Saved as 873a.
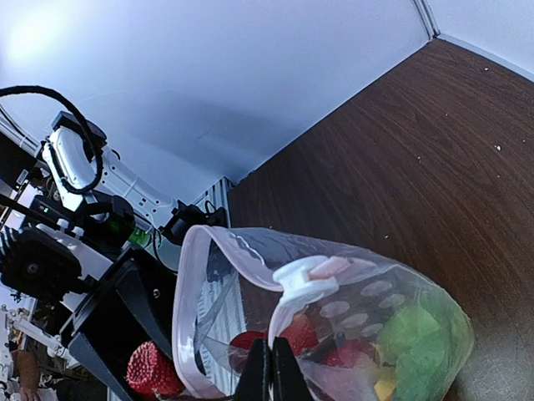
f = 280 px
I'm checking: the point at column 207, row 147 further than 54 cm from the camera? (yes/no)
yes
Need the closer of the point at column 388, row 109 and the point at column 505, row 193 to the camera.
point at column 505, row 193
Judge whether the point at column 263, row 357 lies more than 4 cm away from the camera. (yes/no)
yes
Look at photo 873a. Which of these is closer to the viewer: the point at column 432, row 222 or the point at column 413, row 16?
point at column 432, row 222
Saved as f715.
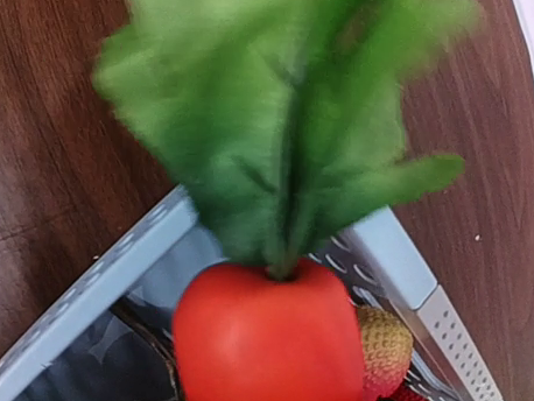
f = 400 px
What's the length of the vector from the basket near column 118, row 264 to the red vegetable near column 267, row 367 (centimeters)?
3.5
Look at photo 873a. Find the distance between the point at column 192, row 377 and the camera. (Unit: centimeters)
11.5
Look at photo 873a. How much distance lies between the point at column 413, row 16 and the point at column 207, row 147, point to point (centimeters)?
65.2
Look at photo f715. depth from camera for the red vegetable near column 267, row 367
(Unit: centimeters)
6.7
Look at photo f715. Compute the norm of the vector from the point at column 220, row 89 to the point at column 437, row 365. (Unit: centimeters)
11.9
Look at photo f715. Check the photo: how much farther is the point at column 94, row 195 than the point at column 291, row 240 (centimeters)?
7.7
